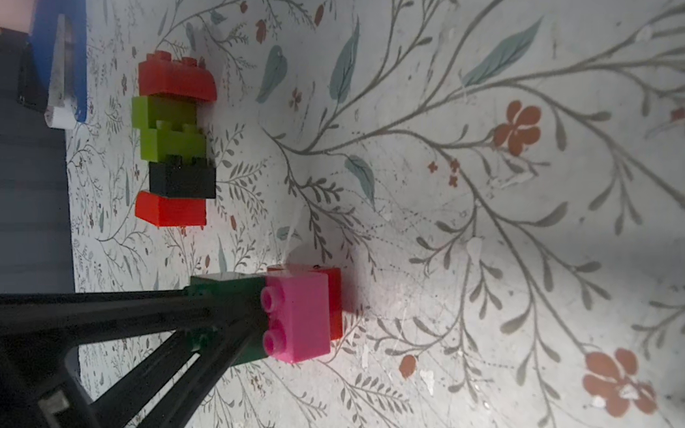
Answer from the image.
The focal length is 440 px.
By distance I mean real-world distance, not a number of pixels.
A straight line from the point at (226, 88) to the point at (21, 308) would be 0.190m long.
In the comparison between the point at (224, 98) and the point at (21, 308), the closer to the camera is the point at (21, 308).
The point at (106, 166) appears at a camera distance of 0.521m.
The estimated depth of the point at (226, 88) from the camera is 0.295m.
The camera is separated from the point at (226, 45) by 0.292m.
